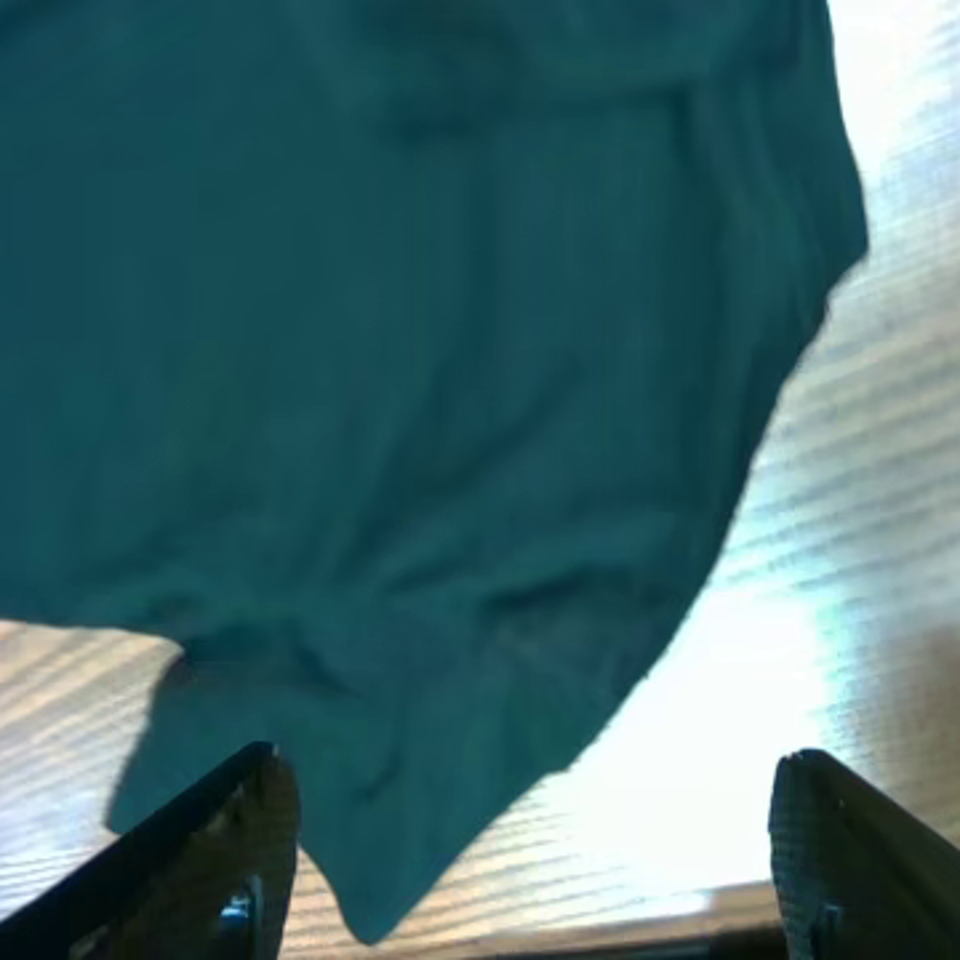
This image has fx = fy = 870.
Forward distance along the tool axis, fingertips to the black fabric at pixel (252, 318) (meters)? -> Roughly 0.232 meters ahead of the tips.
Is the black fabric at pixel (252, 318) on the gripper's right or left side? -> Should be left.
